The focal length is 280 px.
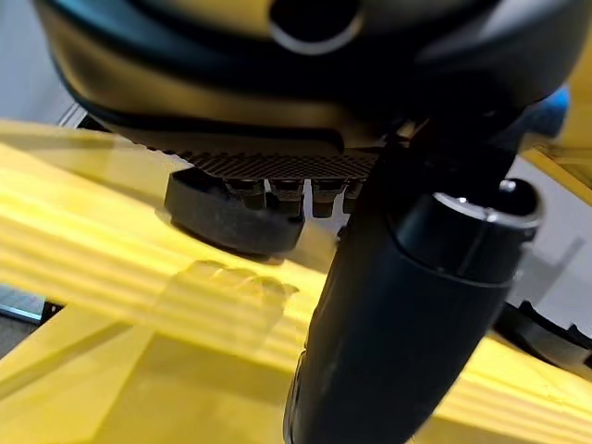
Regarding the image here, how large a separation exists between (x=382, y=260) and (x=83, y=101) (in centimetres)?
6.9

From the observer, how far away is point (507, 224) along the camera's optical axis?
5.4 cm

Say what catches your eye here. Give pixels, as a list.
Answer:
- yellow shelf (102, 250)

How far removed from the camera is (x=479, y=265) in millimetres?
57

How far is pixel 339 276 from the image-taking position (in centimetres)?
7.6

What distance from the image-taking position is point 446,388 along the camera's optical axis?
0.243 ft

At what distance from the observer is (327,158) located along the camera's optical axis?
77 mm

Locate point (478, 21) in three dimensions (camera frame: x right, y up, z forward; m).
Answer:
(0.025, 0.031, 0.041)

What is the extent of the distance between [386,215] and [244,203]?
0.08 m

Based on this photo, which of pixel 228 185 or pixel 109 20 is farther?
pixel 228 185

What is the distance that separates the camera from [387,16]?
0.04 metres

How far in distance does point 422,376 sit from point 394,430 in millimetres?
24

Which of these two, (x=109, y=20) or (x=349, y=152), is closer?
(x=109, y=20)

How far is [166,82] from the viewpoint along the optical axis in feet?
0.15

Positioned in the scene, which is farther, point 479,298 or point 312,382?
point 312,382

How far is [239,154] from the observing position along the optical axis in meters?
0.07

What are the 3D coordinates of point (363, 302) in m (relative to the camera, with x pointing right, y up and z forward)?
(0.013, -0.017, 0.069)

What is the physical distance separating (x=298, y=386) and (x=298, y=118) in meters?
0.09
